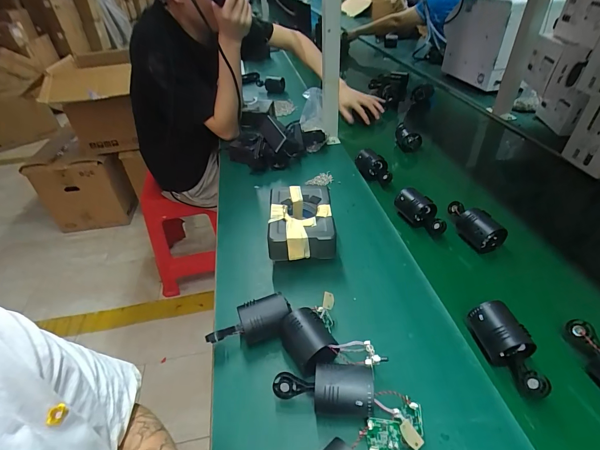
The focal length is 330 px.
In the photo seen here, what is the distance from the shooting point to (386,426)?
1.172 ft

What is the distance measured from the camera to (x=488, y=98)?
4.340ft

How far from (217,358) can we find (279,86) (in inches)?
48.74

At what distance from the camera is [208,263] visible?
4.743 ft

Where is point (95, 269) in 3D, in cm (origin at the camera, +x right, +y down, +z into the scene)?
(-109.3, 23.9, 176.2)

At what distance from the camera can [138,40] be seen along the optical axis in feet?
2.797

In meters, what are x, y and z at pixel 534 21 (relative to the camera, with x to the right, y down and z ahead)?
(0.667, -0.580, 0.939)

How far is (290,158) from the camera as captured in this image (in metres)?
0.872

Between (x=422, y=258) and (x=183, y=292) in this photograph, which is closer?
(x=422, y=258)

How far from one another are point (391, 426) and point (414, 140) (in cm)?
75.1

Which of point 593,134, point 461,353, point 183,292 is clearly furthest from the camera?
point 183,292

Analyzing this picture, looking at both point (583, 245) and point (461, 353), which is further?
point (583, 245)

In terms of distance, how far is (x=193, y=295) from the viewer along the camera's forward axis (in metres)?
1.525

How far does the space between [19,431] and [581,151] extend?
42.16 inches

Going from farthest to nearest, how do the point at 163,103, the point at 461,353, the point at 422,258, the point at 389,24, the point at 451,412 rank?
the point at 389,24
the point at 163,103
the point at 422,258
the point at 461,353
the point at 451,412

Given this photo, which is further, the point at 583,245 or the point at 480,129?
the point at 480,129

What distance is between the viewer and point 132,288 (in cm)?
167.0

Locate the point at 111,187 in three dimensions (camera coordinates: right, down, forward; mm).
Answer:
(-1091, -216, 1916)

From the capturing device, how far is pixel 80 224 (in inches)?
80.37

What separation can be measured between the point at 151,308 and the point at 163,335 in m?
0.190

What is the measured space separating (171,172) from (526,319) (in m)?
1.144

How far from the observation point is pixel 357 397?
0.360 m

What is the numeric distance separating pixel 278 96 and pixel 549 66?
38.30 inches
